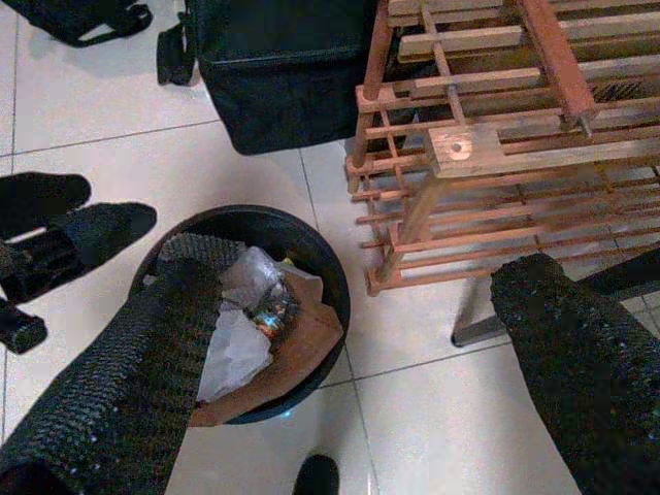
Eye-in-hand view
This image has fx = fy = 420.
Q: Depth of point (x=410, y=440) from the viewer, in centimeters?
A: I'd estimate 60.6 cm.
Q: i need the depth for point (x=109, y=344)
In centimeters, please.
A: Looks like 6.4 cm.
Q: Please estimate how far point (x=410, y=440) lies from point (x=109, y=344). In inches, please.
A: 24.6 in
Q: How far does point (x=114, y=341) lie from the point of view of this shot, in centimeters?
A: That's 6.4 cm.
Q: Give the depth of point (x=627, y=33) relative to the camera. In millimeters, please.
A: 328 mm.
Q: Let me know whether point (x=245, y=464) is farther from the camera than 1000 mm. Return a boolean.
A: False
